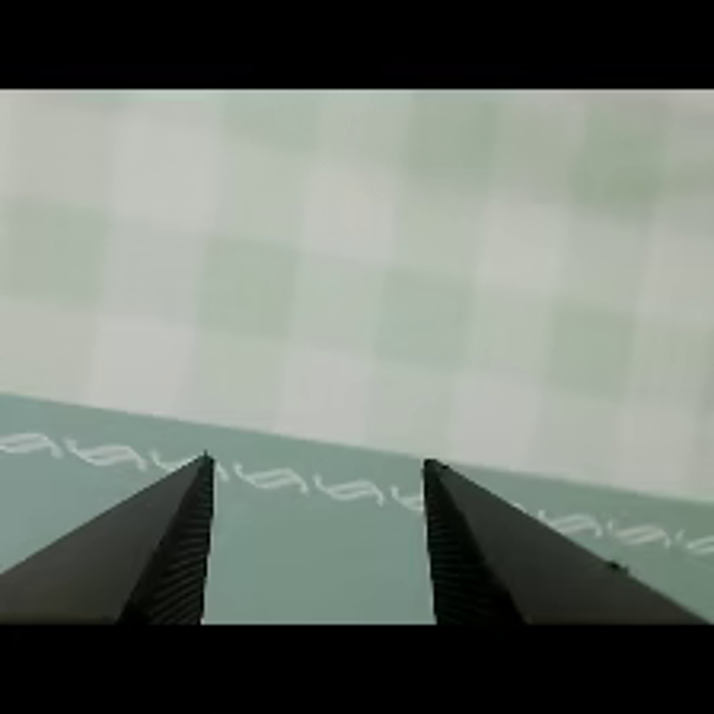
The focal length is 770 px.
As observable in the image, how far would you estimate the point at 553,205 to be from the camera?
13.32 inches

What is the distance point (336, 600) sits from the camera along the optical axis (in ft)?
1.09

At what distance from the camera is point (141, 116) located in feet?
1.02

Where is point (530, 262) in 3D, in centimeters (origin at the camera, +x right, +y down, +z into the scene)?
(8.8, -4.7, 33.9)

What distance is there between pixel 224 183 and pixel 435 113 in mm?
95

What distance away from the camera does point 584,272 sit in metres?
0.34

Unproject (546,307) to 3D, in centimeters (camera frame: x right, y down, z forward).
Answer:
(9.5, -2.8, 34.2)

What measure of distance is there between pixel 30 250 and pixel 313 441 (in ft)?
0.46

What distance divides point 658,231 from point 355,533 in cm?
19.3

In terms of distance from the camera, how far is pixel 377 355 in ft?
1.09

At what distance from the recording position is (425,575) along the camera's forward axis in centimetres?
33.7

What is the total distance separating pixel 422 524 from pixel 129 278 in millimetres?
164

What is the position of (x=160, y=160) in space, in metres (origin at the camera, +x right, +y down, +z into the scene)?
(-0.070, -0.086, 0.314)

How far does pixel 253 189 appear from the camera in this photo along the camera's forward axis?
32.0 centimetres

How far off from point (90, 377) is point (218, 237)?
0.08 metres

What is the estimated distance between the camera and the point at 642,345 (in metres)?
0.35

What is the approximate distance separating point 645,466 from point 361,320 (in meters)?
0.15

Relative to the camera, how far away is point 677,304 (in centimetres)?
35.0
